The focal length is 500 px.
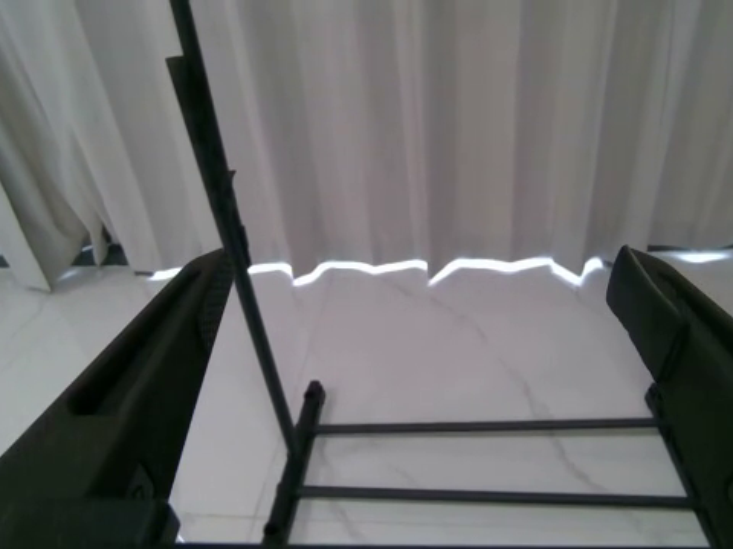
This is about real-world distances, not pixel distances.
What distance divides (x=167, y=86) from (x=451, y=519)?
1245mm

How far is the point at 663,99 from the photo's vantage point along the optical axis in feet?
3.801

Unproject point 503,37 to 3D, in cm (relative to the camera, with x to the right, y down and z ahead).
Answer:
(32.8, -56.9, 117.4)

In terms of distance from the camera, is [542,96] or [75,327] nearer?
[542,96]

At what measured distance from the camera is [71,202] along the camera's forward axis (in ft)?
5.114

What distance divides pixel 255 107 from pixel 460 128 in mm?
544

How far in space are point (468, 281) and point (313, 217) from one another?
1.634 ft

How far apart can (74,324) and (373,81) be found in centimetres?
107.1

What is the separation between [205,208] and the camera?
4.954 feet

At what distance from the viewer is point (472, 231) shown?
146.7cm

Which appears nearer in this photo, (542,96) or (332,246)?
(542,96)

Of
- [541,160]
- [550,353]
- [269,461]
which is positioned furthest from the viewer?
[541,160]

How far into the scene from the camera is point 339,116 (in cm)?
133.2

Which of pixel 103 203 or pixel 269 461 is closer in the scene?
pixel 269 461

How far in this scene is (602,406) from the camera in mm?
1021

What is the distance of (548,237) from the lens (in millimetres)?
1448

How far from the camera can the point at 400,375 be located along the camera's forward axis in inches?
45.53

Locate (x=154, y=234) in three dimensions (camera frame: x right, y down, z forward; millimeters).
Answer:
(-657, -126, 1562)

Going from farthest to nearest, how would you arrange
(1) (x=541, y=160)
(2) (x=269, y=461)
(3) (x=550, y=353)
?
1. (1) (x=541, y=160)
2. (3) (x=550, y=353)
3. (2) (x=269, y=461)

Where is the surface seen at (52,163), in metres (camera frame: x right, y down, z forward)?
(-0.934, -0.330, 1.497)

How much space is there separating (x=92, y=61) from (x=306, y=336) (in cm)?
88.7

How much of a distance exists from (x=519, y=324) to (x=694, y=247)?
632 millimetres

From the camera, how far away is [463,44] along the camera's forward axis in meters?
1.198
